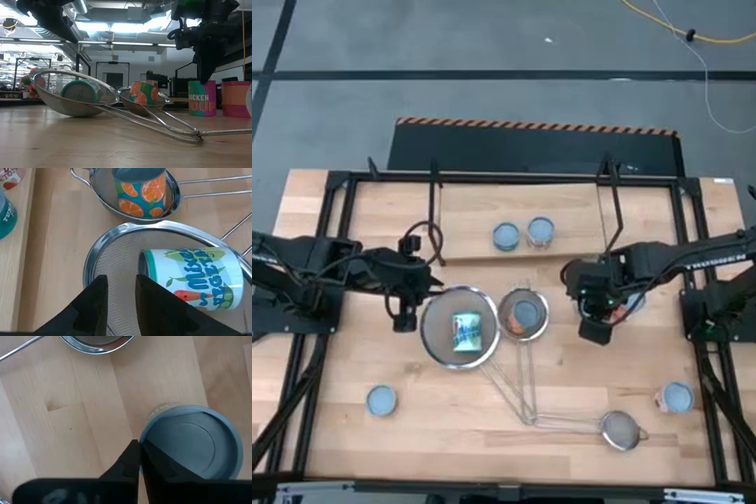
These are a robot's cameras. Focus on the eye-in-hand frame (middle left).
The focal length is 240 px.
Hand frame: the orange can @ (140, 186)'s up/down offset from the tool axis (centimetres)? Tell me briefly. Go 2.5 centimeters up.
In the direction the fingers point, how far is the orange can @ (140, 186) ahead of the jaws (centimetres)? Tell me briefly. Roughly 17.5 centimeters ahead of the tips.
Looking at the gripper, is the green can @ (194, 277) off to its left or its right? Tell me briefly. Right!
Exercise: find the lateral displacement from the fingertips to the orange can @ (140, 186). I need it in centimetres. Tell me briefly. Probably 3.6 centimeters right.
